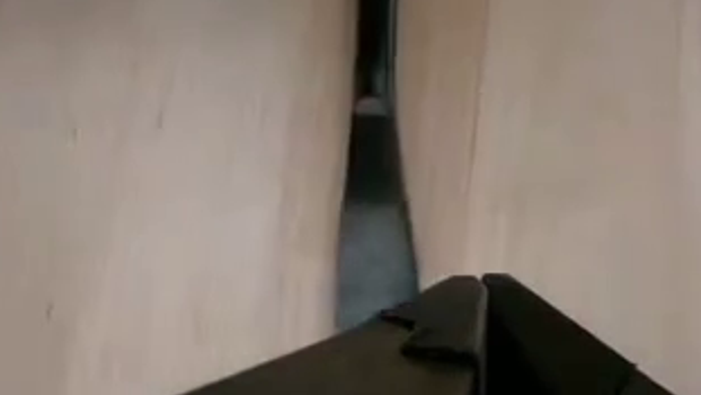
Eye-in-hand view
<question>Could you check which is nearer to the camera, the spot at (589, 95) or the spot at (524, 301)?
a) the spot at (589, 95)
b) the spot at (524, 301)</question>
<answer>b</answer>
<question>Could you estimate how far the spot at (652, 353) is from the camera?
a) 83.0 cm
b) 16.3 cm
c) 48.2 cm
d) 28.0 cm</question>
<answer>b</answer>
<question>how far away is the spot at (100, 362) from the camera in this shot
a) 27.0 cm
b) 12.4 cm
c) 18.3 cm
d) 8.4 cm</question>
<answer>c</answer>
<question>Camera distance of the spot at (377, 231)?
a) 17.8 cm
b) 39.0 cm</question>
<answer>a</answer>
<question>Please tell me the depth of the spot at (629, 100) as seen from the camera.
a) 17.6 cm
b) 33.9 cm</question>
<answer>a</answer>
